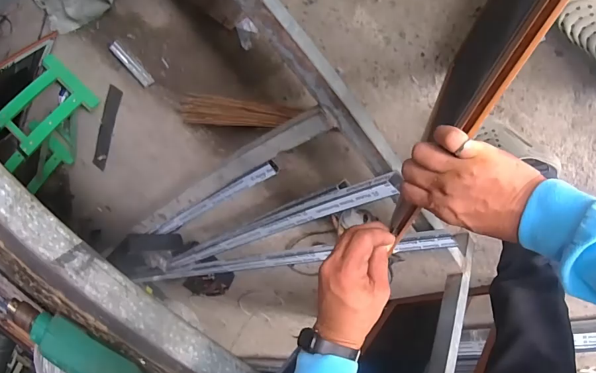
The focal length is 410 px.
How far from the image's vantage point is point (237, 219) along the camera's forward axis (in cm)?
159.0

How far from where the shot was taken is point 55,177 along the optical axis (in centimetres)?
164.6

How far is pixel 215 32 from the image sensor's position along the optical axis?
103.4 centimetres

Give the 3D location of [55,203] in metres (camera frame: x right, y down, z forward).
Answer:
(-1.181, 0.006, 1.727)

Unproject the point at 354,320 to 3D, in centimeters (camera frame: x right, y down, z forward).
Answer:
(5.9, 14.3, 41.6)

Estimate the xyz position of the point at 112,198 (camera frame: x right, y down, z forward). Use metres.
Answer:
(-0.911, 0.014, 1.853)

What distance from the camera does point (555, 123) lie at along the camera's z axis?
79.7 cm

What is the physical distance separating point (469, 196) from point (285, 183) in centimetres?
105.4

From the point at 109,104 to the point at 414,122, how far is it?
104.5 cm

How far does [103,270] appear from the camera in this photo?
1.371ft

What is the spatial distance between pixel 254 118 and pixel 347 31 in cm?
38.6

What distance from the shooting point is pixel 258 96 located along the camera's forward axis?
111.5 centimetres

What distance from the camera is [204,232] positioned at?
1706mm

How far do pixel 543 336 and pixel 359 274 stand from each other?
0.315 m

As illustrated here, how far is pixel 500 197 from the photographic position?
1.055 ft

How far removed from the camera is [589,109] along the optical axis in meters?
0.726
